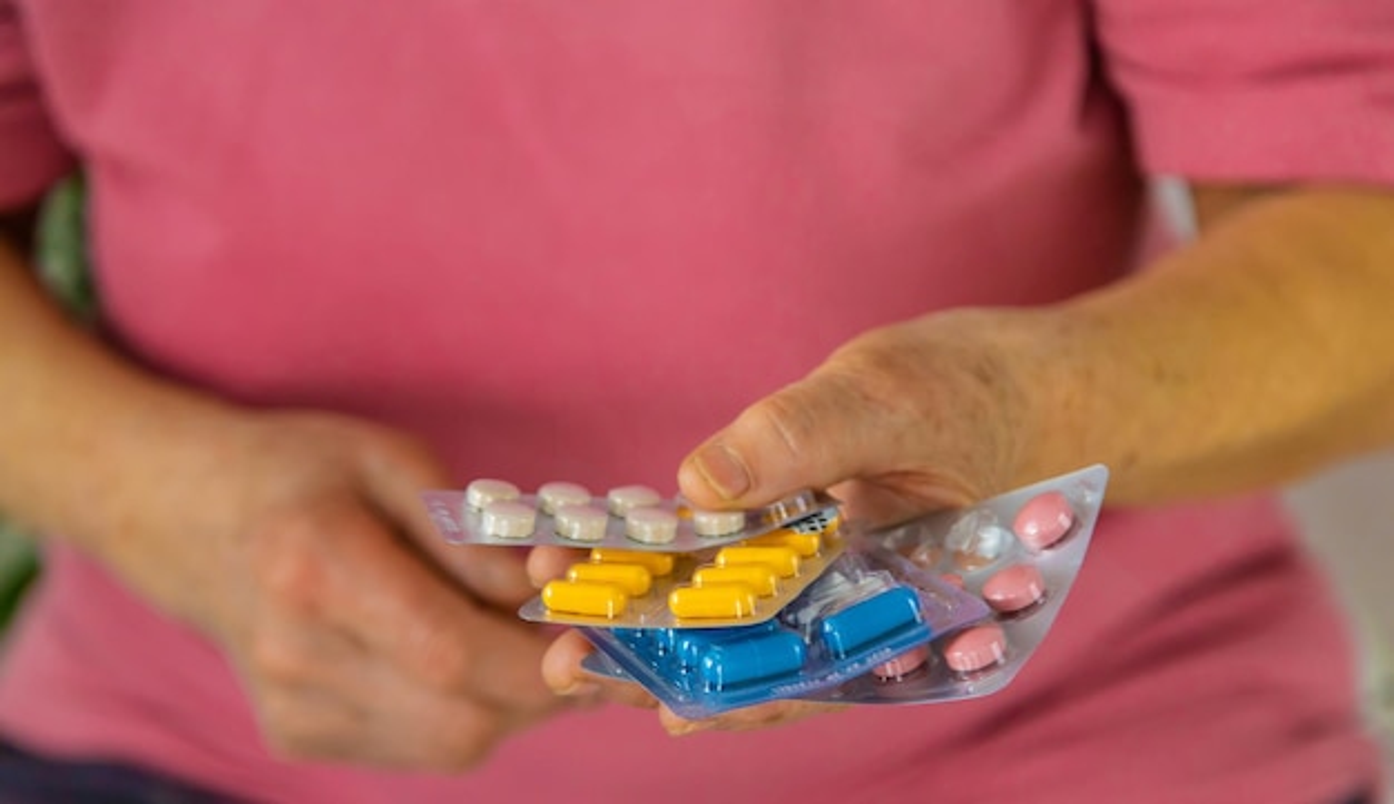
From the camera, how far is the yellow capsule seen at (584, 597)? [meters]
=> Looks like 0.564 meters.
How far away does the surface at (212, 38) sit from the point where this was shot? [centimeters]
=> 75.6 centimeters or so.
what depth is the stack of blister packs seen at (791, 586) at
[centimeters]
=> 57.6 centimeters or so.
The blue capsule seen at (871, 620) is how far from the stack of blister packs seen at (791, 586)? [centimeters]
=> Around 2.0 centimeters.
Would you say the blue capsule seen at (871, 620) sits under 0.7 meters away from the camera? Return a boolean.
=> true
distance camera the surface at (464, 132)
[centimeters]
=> 73.9 centimeters.
